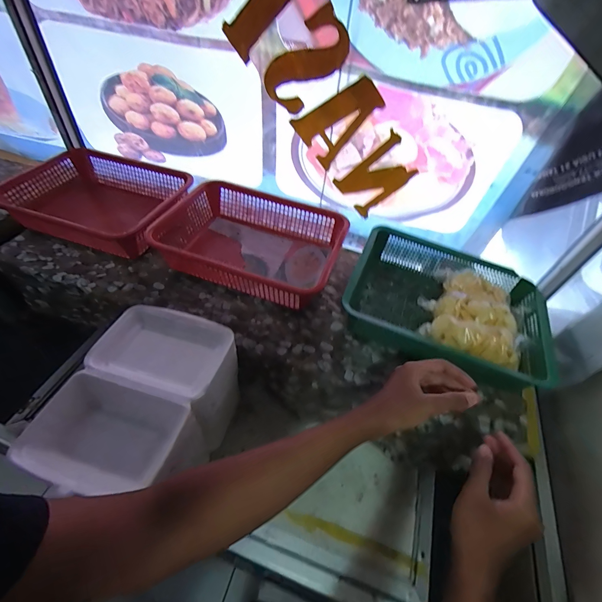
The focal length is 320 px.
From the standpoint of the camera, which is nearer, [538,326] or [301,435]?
[301,435]

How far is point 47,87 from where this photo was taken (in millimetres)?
986

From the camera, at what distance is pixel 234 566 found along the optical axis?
1.150 meters

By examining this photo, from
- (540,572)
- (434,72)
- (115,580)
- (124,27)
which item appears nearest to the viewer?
(115,580)

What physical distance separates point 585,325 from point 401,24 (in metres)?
0.615

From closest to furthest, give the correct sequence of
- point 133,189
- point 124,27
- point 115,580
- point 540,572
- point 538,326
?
point 115,580
point 540,572
point 538,326
point 124,27
point 133,189

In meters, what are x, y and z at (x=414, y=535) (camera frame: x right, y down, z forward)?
(0.206, 0.426, 0.586)

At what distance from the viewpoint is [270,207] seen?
729 mm

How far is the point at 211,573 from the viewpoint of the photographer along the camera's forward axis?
113.9 centimetres

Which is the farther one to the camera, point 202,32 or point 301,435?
point 202,32

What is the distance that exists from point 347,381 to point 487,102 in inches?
24.06

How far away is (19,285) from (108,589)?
2.273ft

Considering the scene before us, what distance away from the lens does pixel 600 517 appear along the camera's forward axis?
46.5 centimetres

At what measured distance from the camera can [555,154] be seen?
61.8 cm

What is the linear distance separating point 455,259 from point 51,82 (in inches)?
49.38

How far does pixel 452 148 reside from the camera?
0.726m

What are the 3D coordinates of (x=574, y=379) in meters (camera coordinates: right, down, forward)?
(0.458, 0.132, 0.542)

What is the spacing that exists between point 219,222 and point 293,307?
0.995 ft

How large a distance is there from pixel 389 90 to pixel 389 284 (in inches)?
15.82

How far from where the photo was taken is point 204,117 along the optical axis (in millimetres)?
807

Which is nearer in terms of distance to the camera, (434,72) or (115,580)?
(115,580)

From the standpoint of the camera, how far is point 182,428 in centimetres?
43.0

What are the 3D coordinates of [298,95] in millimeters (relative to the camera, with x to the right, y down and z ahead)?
(-5, -362, 569)
